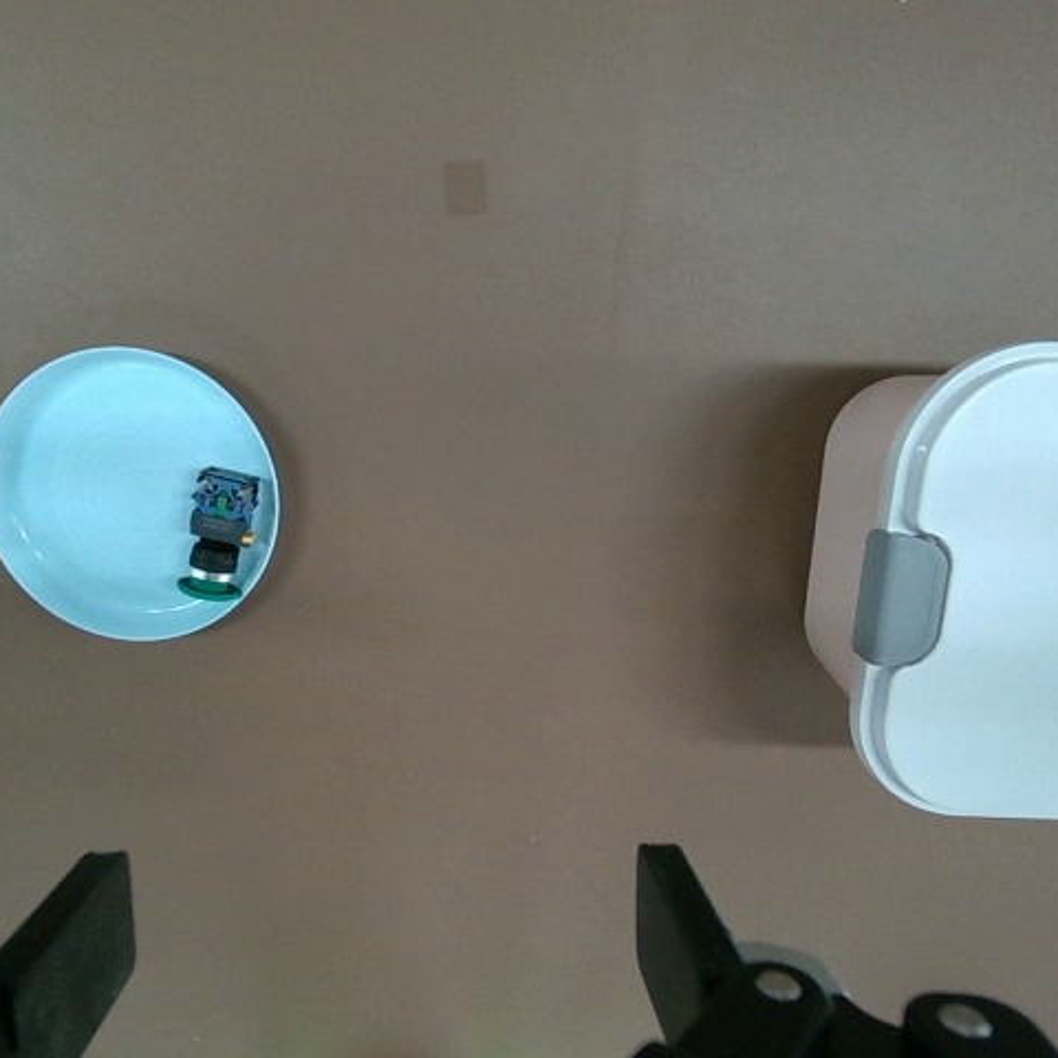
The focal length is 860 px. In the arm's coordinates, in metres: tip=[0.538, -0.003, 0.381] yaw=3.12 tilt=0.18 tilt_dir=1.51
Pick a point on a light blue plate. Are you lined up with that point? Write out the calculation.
Light blue plate: at (95, 450)
Where the gripper would land: (430, 476)
Gap right in the picture ~ -0.209 m
Gap up in the picture ~ 0.020 m
Picture right, in the arm's axes = (cos(yaw), sin(yaw)) = (cos(3.12), sin(3.12)) = (-1.000, 0.022)
Picture up, in the arm's axes = (-sin(yaw), cos(yaw)) = (-0.022, -1.000)
Move = gap right * picture right + gap up * picture up = -0.209 * (-1.000, 0.022) + 0.020 * (-0.022, -1.000) = (0.209, -0.025) m
Goal = tip + move = (0.538, -0.003) + (0.209, -0.025) = (0.747, -0.028) m
Length of the move = sqrt(0.209**2 + (-0.025)**2) = 0.210 m
Lined up (within 0.02 m)? 0.210 >= 0.02, so no
